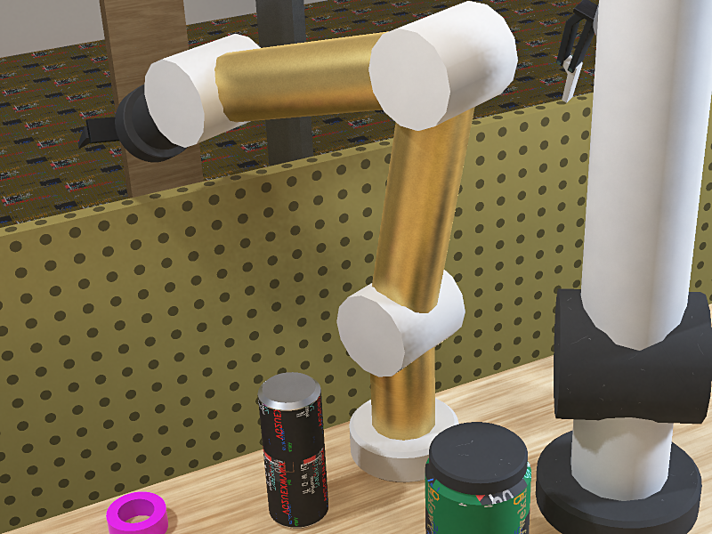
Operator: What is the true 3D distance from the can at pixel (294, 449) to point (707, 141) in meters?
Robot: 0.84
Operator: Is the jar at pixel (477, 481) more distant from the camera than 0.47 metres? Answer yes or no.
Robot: yes
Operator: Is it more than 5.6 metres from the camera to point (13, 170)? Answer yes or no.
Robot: no
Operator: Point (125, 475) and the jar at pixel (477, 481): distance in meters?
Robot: 0.61
